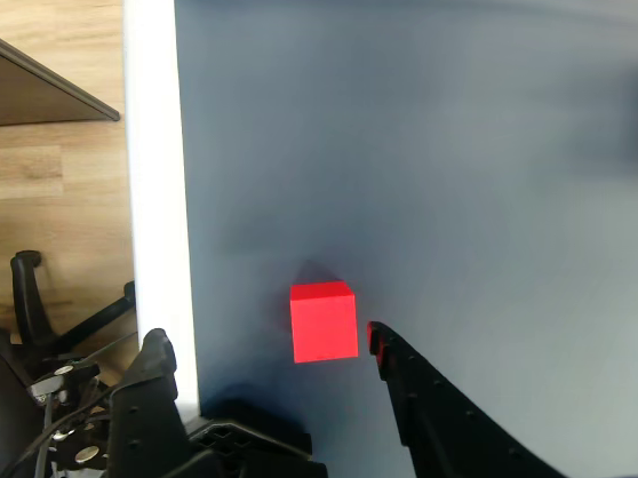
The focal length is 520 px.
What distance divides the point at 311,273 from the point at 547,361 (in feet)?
0.400

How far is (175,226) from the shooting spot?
20.4 centimetres

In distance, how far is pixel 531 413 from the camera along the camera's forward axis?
9.09 inches

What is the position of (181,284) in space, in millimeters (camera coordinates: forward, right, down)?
(208, -56, 19)

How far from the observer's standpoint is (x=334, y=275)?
0.212m

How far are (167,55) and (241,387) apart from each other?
14.3 centimetres

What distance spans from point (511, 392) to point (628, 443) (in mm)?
103

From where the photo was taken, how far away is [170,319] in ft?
0.684

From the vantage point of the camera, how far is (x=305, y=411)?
22.0 centimetres

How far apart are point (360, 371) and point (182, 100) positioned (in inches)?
5.34

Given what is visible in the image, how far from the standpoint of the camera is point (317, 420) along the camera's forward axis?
0.726 ft

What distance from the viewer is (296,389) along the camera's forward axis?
21.9 centimetres

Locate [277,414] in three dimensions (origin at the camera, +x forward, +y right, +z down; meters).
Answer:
(0.218, -0.018, 0.077)

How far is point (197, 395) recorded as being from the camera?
214 mm

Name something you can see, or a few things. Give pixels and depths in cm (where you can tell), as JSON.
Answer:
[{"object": "mat", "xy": [337, 173]}, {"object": "cube", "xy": [323, 323], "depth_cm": 16.6}]
